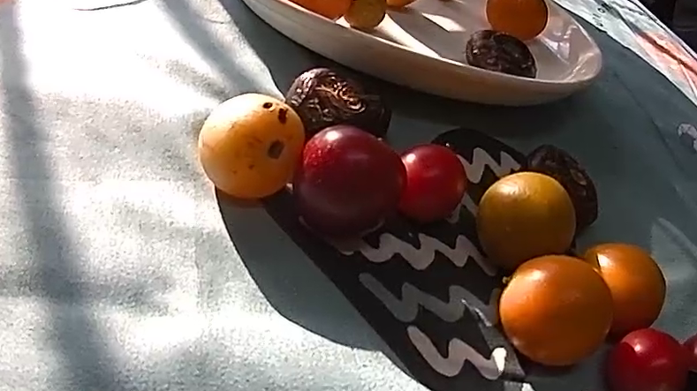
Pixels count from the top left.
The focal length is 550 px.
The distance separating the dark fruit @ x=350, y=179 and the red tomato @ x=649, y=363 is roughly 12.2 cm.
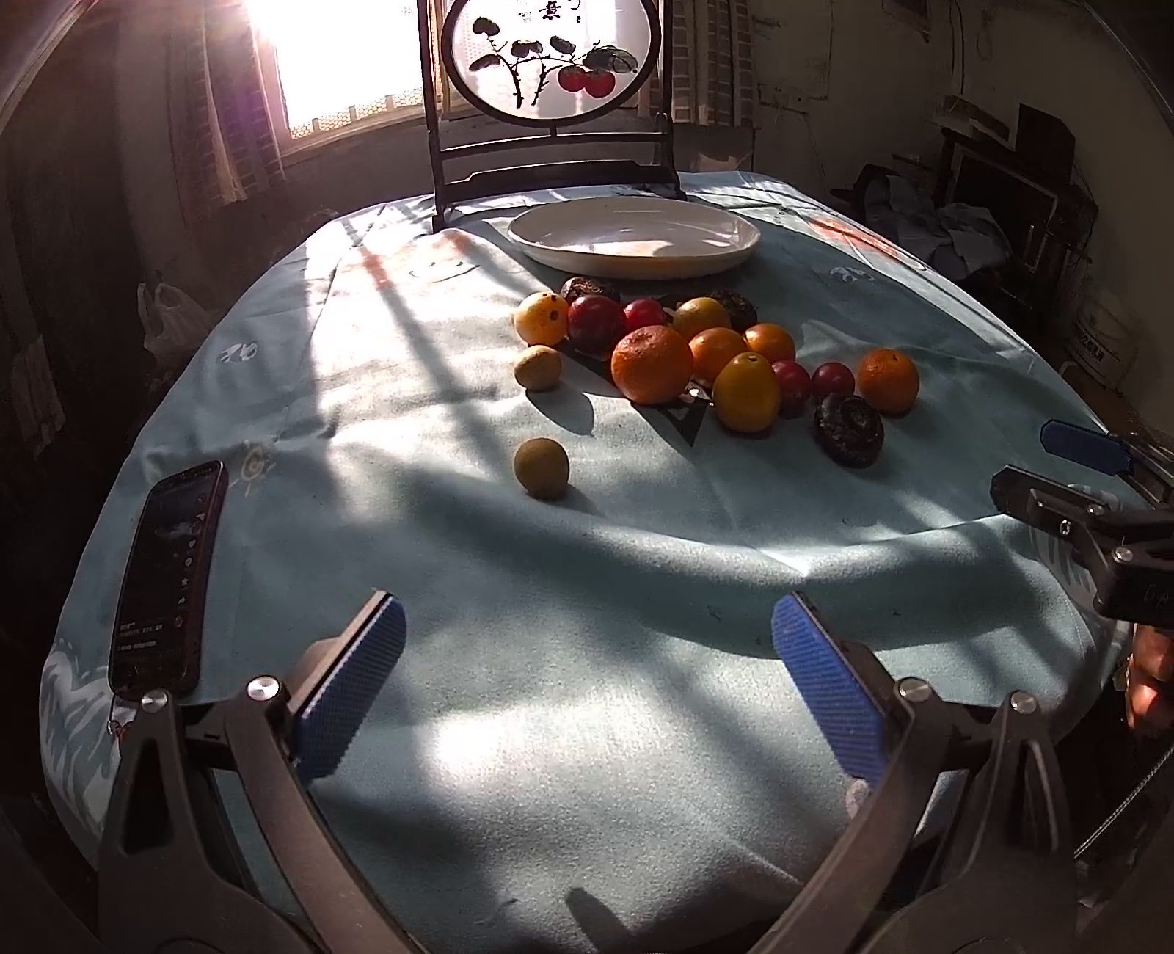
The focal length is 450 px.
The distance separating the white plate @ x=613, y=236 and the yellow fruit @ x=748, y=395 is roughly 32.3 cm.
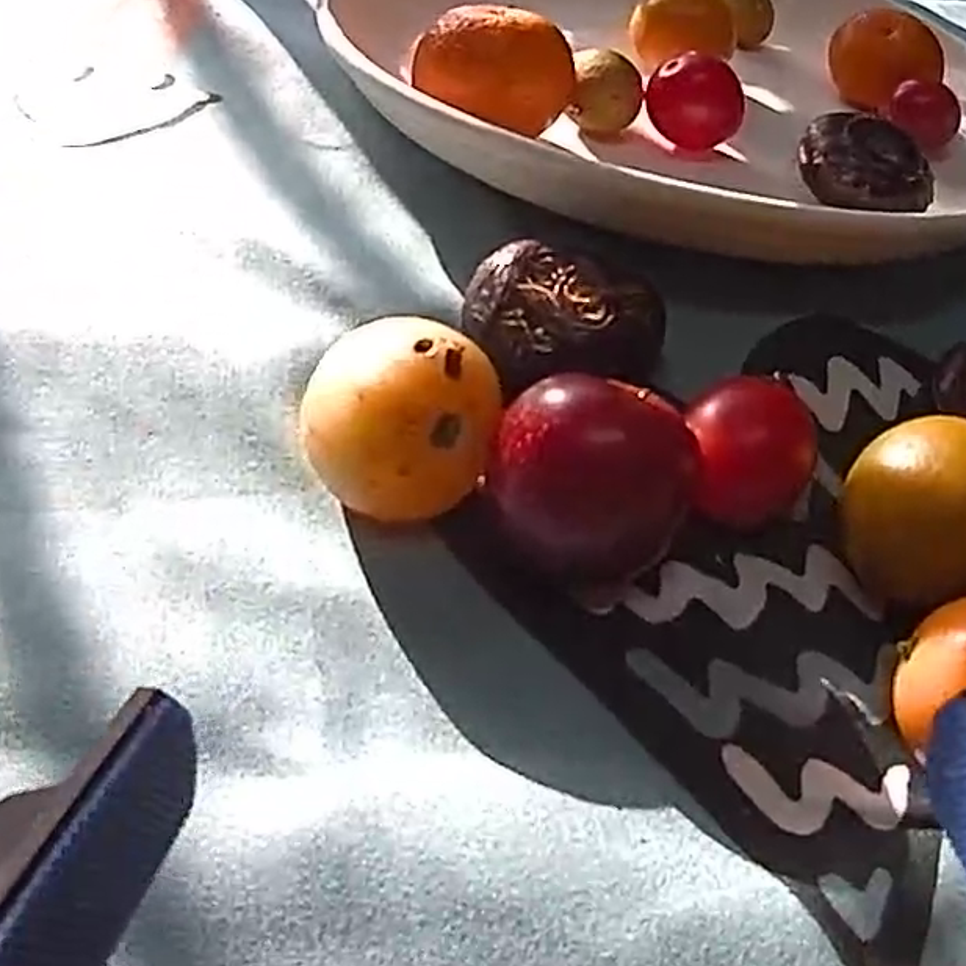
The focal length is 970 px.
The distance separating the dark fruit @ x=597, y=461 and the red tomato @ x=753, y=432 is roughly 3.9 cm.
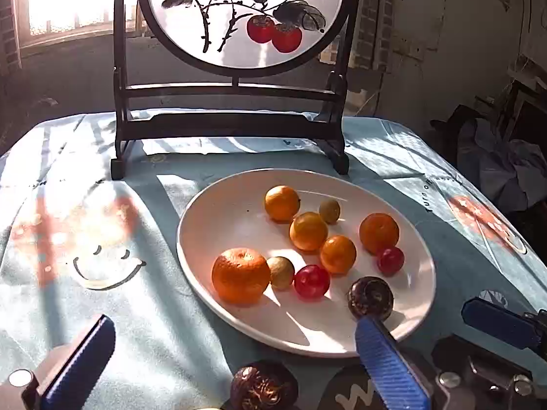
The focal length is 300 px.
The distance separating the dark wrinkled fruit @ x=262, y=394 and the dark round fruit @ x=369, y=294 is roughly 12.2 cm.
